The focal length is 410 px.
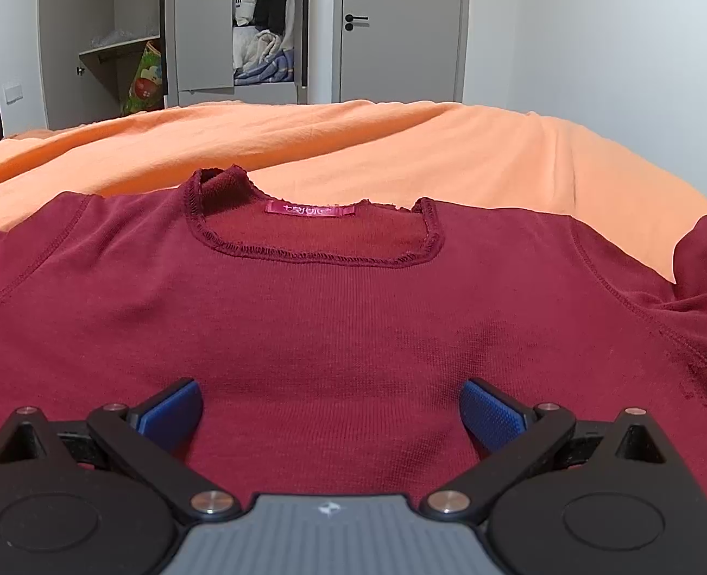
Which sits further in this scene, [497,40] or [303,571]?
[497,40]

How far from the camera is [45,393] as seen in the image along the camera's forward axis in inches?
4.70

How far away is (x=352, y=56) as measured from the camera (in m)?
2.420

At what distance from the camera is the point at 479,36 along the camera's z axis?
236.3 centimetres

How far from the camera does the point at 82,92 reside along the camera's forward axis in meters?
2.275

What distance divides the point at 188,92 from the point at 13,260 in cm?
273.5

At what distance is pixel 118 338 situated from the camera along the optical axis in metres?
0.144

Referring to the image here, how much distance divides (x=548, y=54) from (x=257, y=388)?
8.872 ft

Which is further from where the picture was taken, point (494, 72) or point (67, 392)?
point (494, 72)

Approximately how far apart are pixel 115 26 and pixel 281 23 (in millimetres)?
1600

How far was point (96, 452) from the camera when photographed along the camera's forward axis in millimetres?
84

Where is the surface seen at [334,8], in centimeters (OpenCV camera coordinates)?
(-9.7, -184.7, 221.8)

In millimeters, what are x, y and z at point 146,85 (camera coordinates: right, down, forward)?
(-1492, -1481, 2397)

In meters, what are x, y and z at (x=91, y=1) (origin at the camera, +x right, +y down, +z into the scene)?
(-1.990, -2.231, 2.026)

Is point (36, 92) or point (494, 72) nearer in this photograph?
point (36, 92)

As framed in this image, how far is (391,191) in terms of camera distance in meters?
0.382

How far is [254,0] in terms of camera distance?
2.205 metres

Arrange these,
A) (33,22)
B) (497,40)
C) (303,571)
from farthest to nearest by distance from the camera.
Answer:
(497,40)
(33,22)
(303,571)

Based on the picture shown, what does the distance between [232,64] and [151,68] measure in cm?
61.5

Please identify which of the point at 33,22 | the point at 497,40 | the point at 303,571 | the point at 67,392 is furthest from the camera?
the point at 497,40

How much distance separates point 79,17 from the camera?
1.959 meters

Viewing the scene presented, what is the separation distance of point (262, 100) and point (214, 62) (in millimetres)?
444

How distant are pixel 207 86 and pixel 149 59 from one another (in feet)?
1.675
